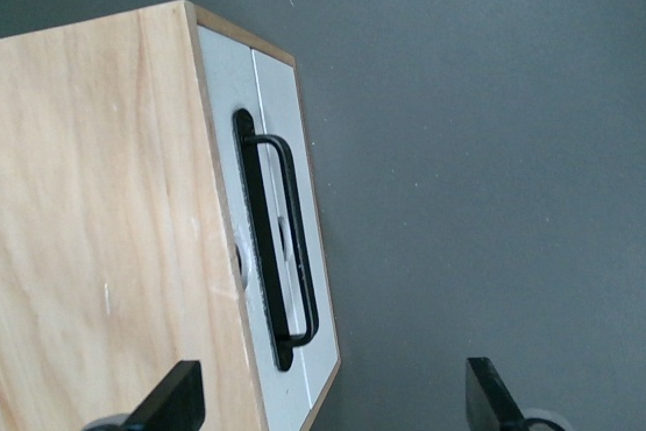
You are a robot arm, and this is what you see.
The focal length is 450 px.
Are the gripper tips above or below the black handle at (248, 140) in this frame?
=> Below.
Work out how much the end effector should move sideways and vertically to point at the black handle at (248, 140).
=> Left 7.4 centimeters / up 10.4 centimeters.
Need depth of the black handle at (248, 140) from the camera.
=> Roughly 32.8 centimeters.
